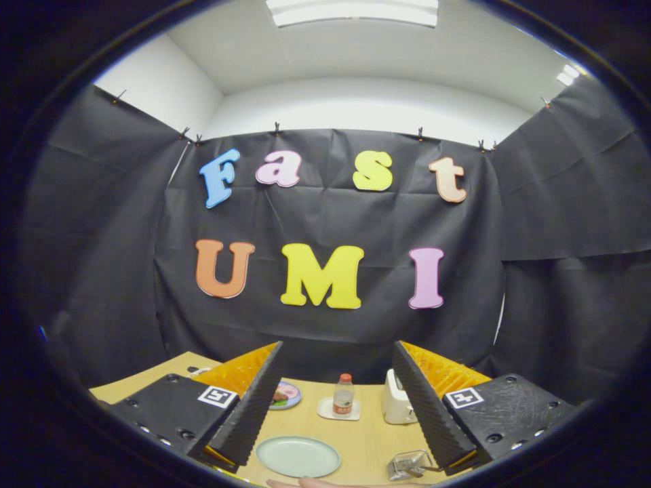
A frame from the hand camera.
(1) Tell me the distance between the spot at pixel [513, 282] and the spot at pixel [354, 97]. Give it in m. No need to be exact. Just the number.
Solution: 1.74
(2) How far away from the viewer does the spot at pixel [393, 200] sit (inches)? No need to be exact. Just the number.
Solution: 40
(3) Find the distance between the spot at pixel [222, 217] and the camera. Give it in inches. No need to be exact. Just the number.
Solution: 42
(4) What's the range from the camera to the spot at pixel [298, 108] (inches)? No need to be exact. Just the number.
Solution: 52
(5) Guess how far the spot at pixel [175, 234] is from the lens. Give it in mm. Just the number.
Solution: 1028
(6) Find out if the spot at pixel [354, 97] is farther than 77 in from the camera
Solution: No
